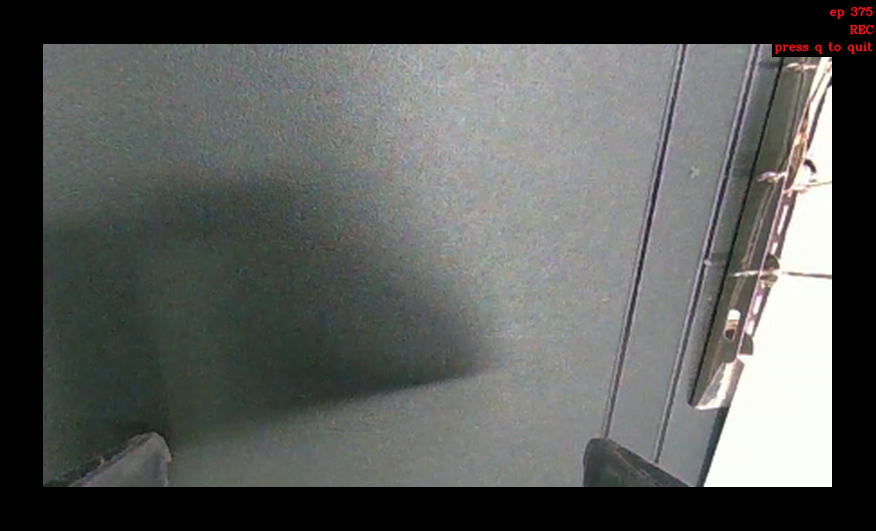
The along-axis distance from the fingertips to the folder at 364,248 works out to 3.1cm.
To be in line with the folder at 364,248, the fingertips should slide 0.2cm to the left.
